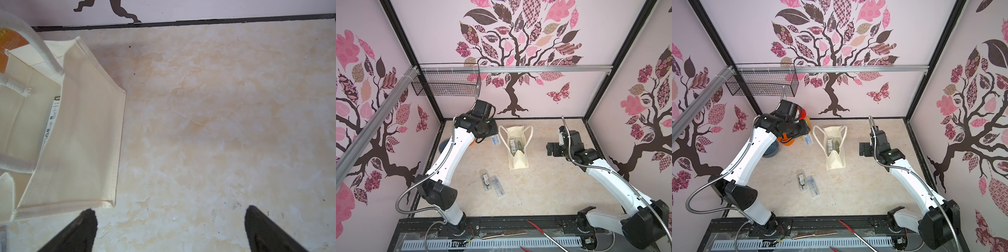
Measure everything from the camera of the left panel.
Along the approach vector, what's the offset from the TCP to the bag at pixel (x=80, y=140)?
I'd say 13.4 cm.
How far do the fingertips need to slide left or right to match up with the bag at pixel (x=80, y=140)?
Probably 13.7 cm left.
